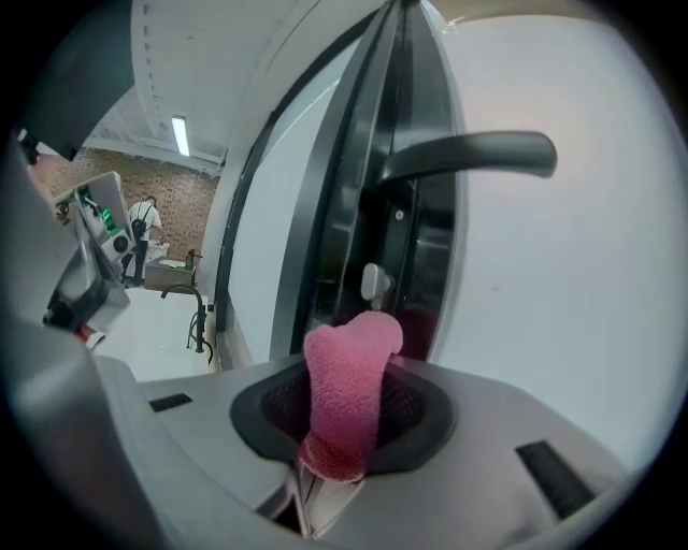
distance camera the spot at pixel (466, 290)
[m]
0.111 metres.
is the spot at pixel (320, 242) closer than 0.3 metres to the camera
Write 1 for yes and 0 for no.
1
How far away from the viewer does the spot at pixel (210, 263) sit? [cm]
181.9 centimetres.
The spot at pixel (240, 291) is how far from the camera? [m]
0.880 metres.
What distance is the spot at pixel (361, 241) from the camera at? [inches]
5.7 inches.
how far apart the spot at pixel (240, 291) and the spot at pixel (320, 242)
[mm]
954 millimetres.
